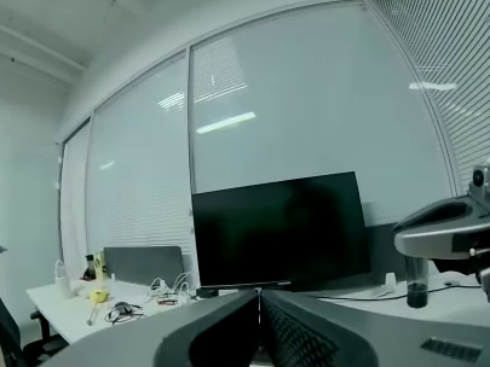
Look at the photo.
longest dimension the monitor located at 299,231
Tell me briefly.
About 0.599 m.
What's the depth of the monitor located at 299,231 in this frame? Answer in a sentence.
The camera is 0.604 m from the monitor located at 299,231.
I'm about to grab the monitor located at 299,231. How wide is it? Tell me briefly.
Best guess: 0.351 m.
